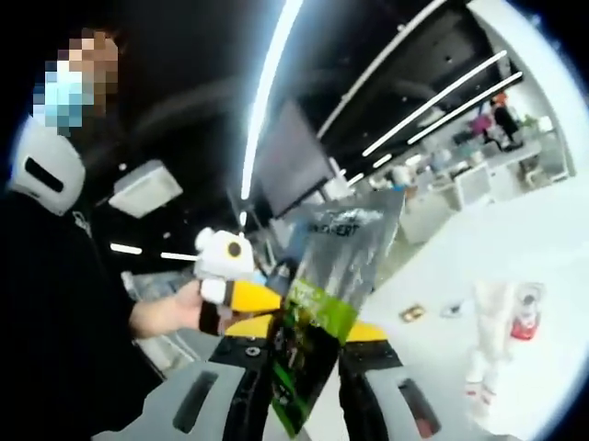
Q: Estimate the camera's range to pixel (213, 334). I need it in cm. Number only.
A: 21.8
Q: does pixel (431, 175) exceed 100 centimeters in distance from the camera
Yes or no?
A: Yes
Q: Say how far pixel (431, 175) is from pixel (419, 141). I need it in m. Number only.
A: 1.949
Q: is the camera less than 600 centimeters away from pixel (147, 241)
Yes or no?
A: Yes
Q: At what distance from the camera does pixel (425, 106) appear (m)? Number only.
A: 3.166
